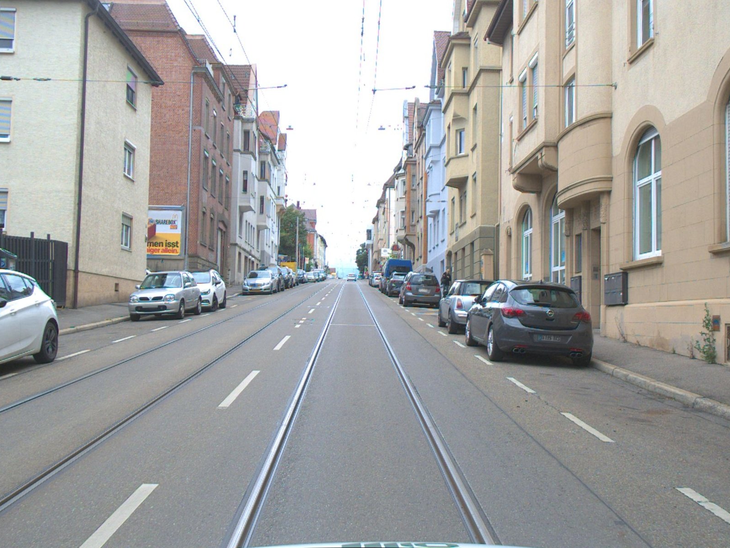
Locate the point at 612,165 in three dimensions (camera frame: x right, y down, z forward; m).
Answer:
(5.81, -2.43, 17.27)

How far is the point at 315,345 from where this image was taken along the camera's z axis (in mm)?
15263

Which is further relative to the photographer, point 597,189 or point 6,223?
point 6,223

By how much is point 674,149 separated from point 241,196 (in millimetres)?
48041

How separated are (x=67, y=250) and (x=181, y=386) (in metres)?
15.5

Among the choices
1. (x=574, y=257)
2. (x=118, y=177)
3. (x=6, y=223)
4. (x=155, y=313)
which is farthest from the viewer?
(x=118, y=177)

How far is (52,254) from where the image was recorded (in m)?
23.5

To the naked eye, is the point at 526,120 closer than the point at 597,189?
No

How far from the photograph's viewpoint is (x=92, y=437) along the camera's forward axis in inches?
262

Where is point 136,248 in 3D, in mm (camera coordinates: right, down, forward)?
(-9538, -1022, 30635)

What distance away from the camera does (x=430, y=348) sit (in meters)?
15.2

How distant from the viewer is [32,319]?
1084cm

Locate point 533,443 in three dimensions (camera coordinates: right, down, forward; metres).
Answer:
(1.54, 1.48, 6.76)

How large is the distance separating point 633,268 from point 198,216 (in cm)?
3165

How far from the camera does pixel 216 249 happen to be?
49086 mm

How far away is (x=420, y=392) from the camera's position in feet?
31.6

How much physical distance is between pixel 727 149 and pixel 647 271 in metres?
3.50

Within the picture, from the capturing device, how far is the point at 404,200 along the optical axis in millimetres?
79399

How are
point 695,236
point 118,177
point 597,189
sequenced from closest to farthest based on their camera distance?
point 695,236, point 597,189, point 118,177

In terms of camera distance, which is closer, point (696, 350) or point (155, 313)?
point (696, 350)

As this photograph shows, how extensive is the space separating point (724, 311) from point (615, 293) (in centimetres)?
472

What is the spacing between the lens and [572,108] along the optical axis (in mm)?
19551

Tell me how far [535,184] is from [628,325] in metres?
8.40
